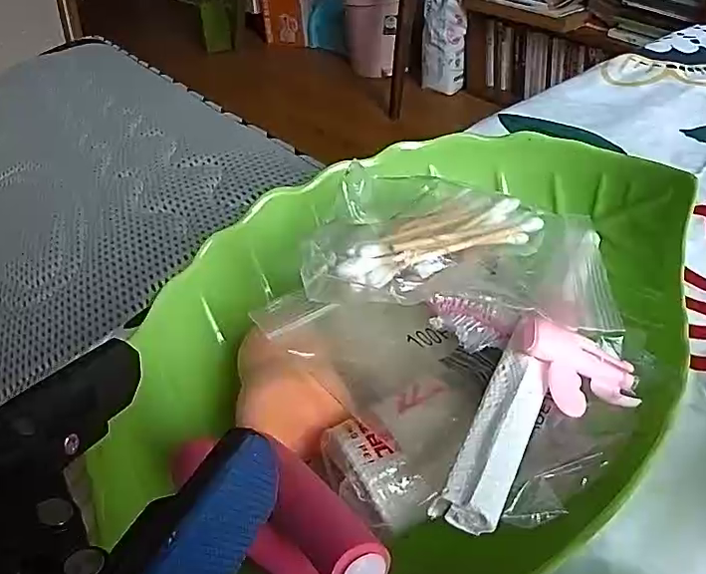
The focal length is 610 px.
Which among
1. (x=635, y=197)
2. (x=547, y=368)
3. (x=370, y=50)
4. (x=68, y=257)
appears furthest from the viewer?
(x=370, y=50)

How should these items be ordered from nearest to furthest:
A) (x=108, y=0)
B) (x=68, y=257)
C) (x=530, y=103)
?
(x=530, y=103)
(x=68, y=257)
(x=108, y=0)

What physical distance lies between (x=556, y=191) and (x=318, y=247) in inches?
4.79

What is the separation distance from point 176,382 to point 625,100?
313mm

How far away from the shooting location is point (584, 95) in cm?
36.4

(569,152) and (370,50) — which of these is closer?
(569,152)

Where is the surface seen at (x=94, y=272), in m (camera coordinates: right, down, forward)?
(-0.381, -0.016, 0.836)

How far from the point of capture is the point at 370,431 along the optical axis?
6.55 inches

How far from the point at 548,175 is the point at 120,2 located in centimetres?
418.4

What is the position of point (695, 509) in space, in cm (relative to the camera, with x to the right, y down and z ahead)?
(10.3, 7.3, 16.2)

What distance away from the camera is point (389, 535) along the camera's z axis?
0.515ft

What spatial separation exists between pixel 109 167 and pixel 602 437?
3.597 ft

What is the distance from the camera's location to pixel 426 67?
1949 millimetres

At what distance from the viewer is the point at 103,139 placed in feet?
3.872

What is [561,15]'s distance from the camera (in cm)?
149.9

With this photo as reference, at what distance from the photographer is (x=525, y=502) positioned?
13.9 centimetres

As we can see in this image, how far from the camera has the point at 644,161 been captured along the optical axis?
9.00 inches

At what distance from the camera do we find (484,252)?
204 millimetres

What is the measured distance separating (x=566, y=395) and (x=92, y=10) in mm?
4235

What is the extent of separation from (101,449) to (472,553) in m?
0.114

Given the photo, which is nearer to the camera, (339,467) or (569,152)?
(339,467)

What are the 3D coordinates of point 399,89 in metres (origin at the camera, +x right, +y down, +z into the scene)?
(0.127, -0.607, 1.834)

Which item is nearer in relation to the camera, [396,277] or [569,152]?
[396,277]
